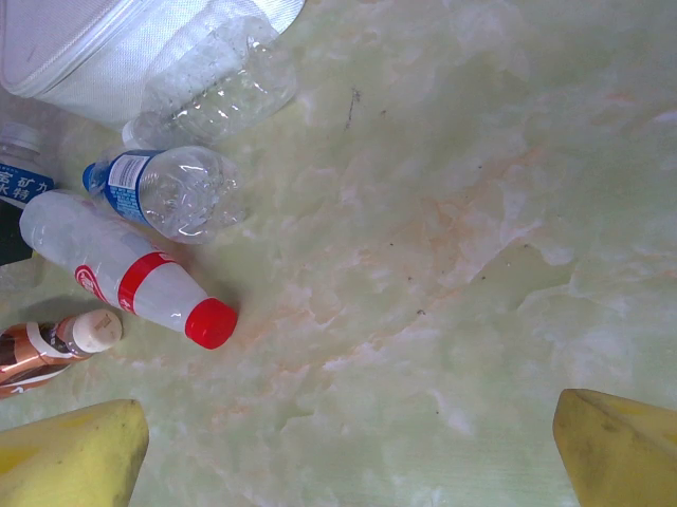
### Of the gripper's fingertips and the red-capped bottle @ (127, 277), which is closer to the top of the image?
The red-capped bottle @ (127, 277) is closer to the top edge than the gripper's fingertips.

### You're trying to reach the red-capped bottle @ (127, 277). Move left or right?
Confirmed: left.

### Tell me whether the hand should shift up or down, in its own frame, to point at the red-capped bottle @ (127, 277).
The gripper should go down.

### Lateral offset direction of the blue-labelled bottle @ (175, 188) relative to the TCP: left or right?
Left, judging by the image.

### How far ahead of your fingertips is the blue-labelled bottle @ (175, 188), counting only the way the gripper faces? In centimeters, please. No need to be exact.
About 18 centimeters along the axis.

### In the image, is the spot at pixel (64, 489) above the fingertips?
No.

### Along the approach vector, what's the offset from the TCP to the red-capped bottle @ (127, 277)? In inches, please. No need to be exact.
7 inches ahead.

